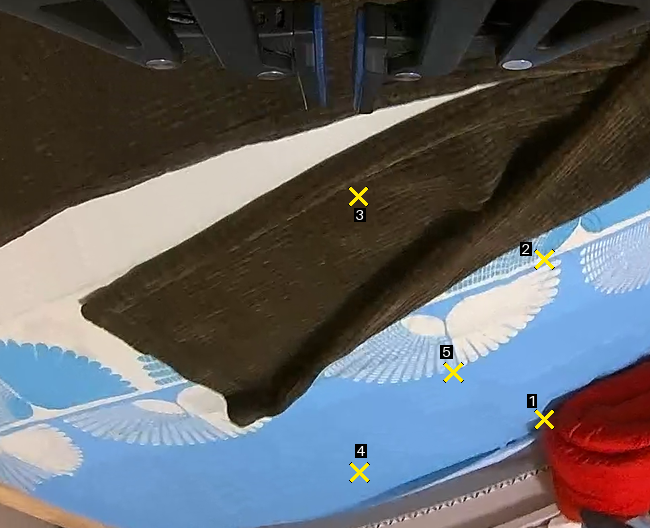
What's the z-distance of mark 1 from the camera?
81.7 cm from the camera.
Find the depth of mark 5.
Estimated at 59.6 cm.
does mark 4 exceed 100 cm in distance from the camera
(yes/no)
no
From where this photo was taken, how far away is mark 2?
Around 45.7 cm.
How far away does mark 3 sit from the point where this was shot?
I'd say 34.5 cm.
